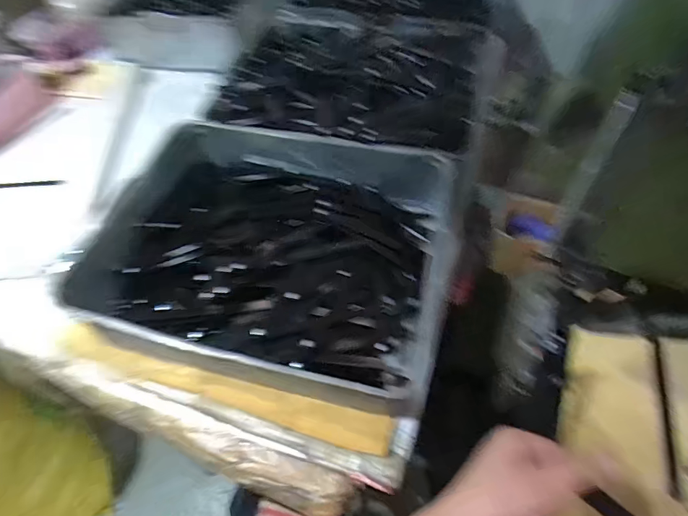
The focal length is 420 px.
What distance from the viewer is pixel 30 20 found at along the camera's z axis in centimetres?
117.8

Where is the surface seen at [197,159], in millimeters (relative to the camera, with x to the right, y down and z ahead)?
(-284, -191, 820)

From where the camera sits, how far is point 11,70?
99.5cm

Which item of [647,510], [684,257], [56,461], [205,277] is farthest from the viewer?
[56,461]

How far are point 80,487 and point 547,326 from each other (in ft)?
4.25

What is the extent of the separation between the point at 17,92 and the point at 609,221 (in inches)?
49.09

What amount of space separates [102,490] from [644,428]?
1392 mm

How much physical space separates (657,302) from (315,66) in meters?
0.72

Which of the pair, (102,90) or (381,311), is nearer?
(381,311)

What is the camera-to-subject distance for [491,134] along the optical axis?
0.75m

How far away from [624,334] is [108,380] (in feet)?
2.22

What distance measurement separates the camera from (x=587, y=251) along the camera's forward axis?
0.39 meters

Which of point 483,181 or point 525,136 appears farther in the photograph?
point 483,181

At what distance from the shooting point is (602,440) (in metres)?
0.48

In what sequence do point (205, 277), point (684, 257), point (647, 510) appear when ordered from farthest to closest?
point (205, 277) → point (647, 510) → point (684, 257)

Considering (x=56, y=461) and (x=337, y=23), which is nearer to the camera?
(x=337, y=23)

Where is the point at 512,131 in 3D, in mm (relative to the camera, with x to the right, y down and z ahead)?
(279, -208, 700)

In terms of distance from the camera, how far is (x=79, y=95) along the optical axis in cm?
112.0

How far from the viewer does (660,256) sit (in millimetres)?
304

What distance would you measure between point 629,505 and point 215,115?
85.2cm

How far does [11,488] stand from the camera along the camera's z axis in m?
1.03

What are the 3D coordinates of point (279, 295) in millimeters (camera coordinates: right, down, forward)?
(-95, 56, 623)

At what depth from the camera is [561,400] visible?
0.52 metres
